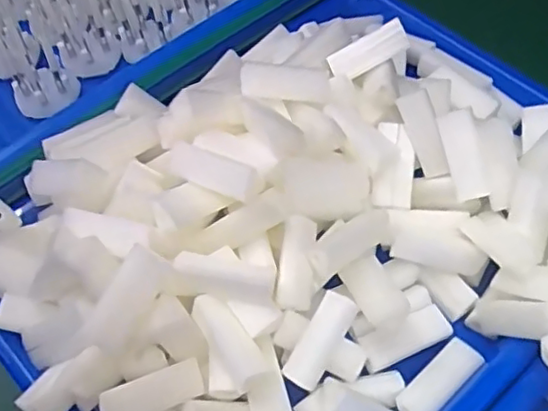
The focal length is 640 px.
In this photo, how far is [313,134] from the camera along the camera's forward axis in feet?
1.034

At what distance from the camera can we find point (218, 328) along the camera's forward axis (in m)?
0.291

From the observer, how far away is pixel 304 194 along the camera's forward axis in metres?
0.314

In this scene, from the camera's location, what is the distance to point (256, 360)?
0.933ft

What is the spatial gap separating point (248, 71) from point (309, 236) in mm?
91

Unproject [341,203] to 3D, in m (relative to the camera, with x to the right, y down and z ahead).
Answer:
(0.034, -0.001, 0.325)

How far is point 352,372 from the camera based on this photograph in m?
0.302

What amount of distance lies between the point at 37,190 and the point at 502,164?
0.234 metres

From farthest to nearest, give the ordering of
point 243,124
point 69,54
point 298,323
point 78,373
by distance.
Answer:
point 69,54 > point 243,124 > point 298,323 > point 78,373

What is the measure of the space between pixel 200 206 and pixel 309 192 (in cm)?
5.4

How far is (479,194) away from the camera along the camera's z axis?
0.323m

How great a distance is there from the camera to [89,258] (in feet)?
0.879

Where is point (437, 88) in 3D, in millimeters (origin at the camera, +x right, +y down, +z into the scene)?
(93, -67, 365)

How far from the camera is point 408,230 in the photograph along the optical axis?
332 mm

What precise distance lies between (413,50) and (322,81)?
9.8 cm

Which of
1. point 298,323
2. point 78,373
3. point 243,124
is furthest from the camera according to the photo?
point 243,124

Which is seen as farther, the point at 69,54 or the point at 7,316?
the point at 69,54

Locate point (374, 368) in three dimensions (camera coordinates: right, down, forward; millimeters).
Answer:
(49, 80, 309)

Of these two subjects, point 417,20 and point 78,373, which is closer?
point 78,373

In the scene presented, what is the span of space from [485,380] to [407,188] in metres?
0.106

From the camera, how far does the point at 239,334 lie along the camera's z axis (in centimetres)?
28.8

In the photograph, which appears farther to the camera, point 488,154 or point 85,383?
point 488,154
